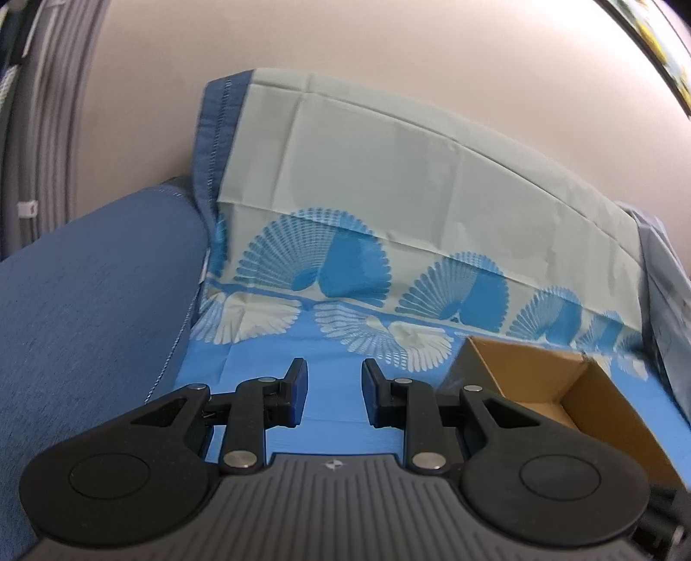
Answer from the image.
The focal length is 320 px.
The point at column 265, row 367 appears at a camera distance of 41.3 cm.
The distance from the camera to the point at column 213, row 205 is 49.4 cm.
The camera's distance to the point at column 594, row 194 is greater than its distance to the point at column 214, row 296 by 9.1 cm.
